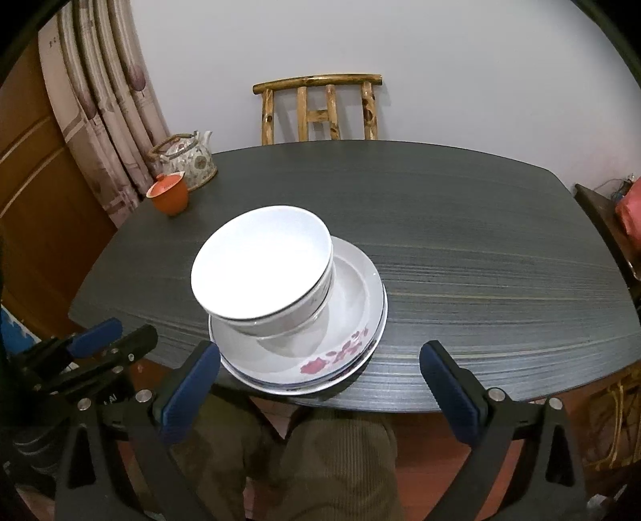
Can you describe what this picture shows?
A stack of white bowls and plates sits at the near edge of a dark wood-grain table, with a patterned teapot and an orange lidded pot at the left, a wooden chair behind, and gripper jaws in the foreground.
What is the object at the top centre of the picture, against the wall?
A wooden chair
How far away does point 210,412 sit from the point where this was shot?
227 mm.
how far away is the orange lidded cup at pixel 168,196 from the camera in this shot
369 mm.
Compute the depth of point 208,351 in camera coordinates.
93 mm.
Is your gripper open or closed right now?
The gripper is open.
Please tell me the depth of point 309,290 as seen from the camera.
140 mm.
